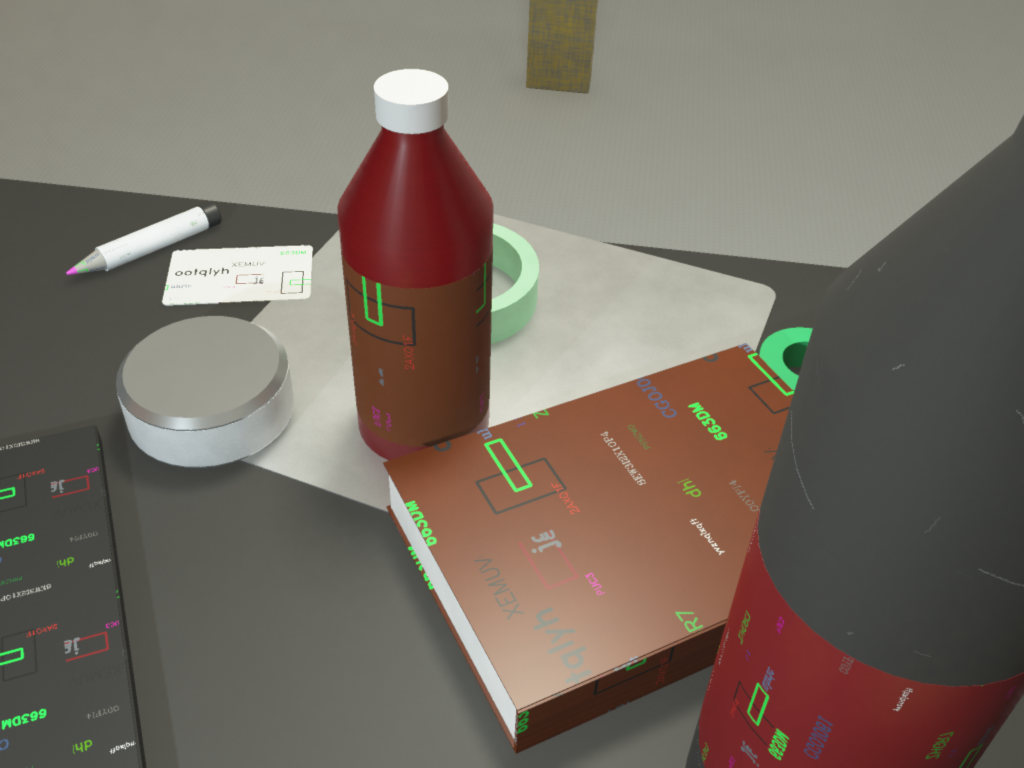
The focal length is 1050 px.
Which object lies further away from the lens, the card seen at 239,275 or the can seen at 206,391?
card

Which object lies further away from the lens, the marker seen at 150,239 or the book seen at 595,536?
marker

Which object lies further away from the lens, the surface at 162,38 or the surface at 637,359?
surface at 162,38

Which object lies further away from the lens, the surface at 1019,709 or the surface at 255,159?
surface at 255,159

